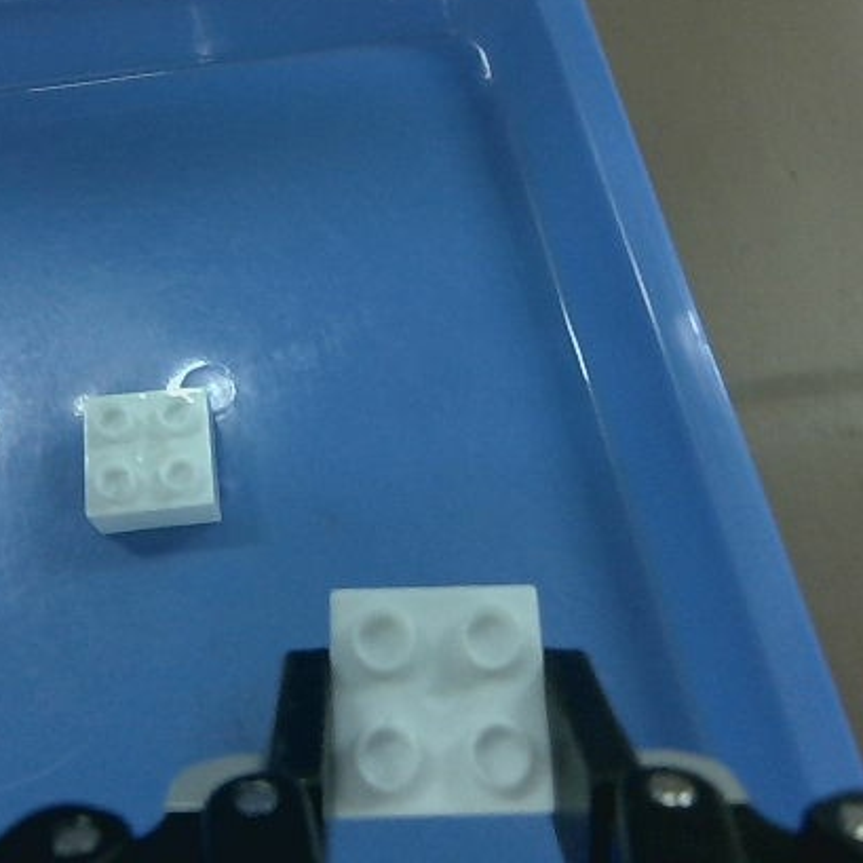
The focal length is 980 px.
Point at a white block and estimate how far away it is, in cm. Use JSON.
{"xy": [435, 667], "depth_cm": 14.9}
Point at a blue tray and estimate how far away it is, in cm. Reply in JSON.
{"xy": [319, 176], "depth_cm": 30.6}
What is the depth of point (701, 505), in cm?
24.2
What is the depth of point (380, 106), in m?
0.32
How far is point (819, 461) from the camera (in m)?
0.28
